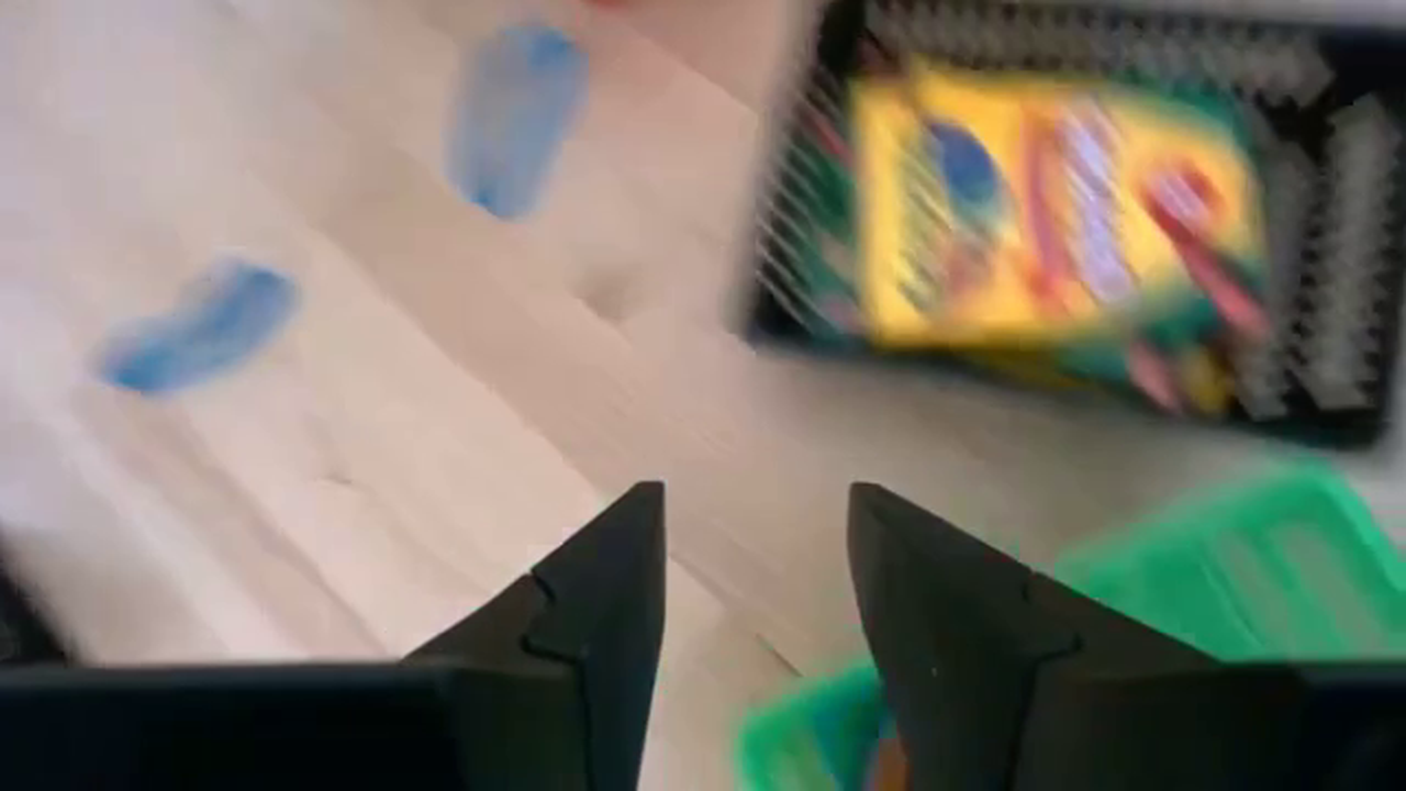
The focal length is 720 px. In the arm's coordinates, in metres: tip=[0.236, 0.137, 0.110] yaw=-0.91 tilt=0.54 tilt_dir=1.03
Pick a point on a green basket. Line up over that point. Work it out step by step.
Green basket: at (1262, 570)
Going straight down, the gripper lands at: (816, 503)
Error right in the picture ≈ 0.118 m
Error up in the picture ≈ -0.017 m
Picture right, in the arm's axes = (cos(yaw), sin(yaw)) = (cos(-0.91), sin(-0.91)) = (0.614, -0.790)
Picture up, in the arm's axes = (-sin(yaw), cos(yaw)) = (0.790, 0.614)
Move = error right × picture right + error up × picture up = 0.118 × (0.614, -0.790) + (-0.017) × (0.790, 0.614) = (0.059, -0.104) m
Target = tip + move = (0.236, 0.137) + (0.059, -0.104) = (0.295, 0.033) m
Length of the move = √(0.059² + (-0.104)²) = 0.120 m
Already lined up (within 0.02 m)? 0.120 ≥ 0.02, so no
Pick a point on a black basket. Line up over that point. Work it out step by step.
Black basket: at (1314, 78)
Going straight down, the gripper lands at: (816, 503)
Error right in the picture ≈ 0.133 m
Error up in the picture ≈ 0.109 m
Picture right, in the arm's axes = (cos(yaw), sin(yaw)) = (cos(-0.91), sin(-0.91)) = (0.614, -0.790)
Picture up, in the arm's axes = (-sin(yaw), cos(yaw)) = (0.790, 0.614)
Move = error right × picture right + error up × picture up = 0.133 × (0.614, -0.790) + 0.109 × (0.790, 0.614) = (0.168, -0.038) m
Target = tip + move = (0.236, 0.137) + (0.168, -0.038) = (0.404, 0.099) m
Length of the move = √(0.168² + (-0.038)²) = 0.172 m
Already lined up (within 0.02 m)? 0.172 ≥ 0.02, so no
